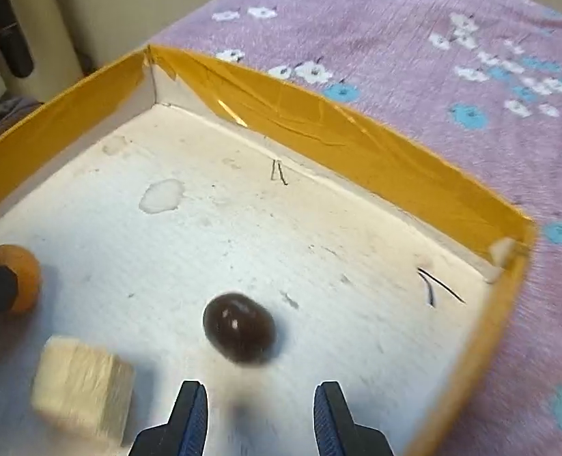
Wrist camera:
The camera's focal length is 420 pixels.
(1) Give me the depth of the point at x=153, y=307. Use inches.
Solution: 6.4 inches
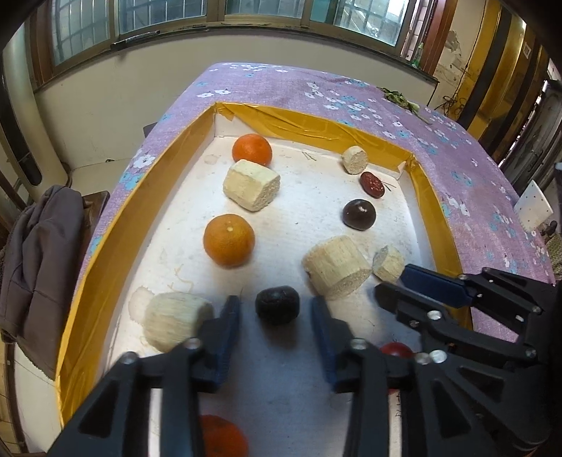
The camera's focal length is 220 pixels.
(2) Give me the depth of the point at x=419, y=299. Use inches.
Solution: 4.0 inches
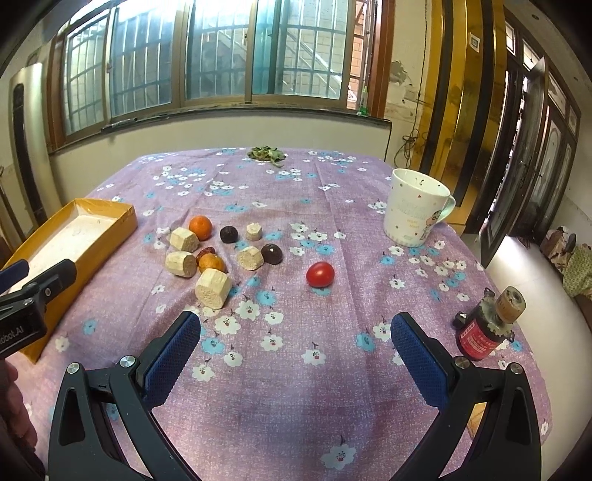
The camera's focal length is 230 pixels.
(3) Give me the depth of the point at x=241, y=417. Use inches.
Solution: 5.5 inches
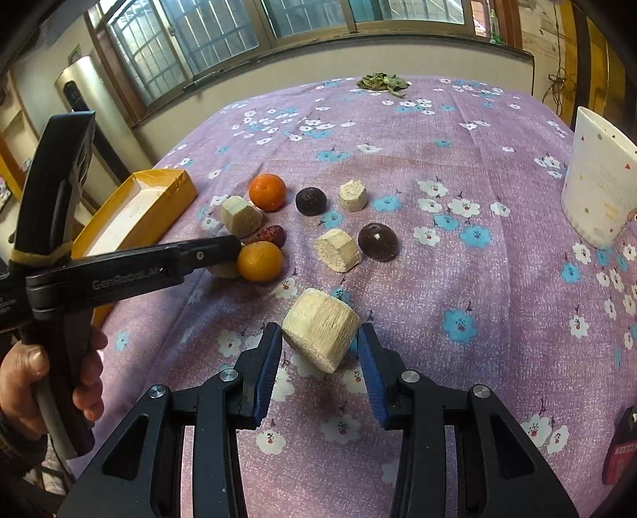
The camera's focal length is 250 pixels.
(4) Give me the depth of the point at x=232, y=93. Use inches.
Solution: 44.0 inches
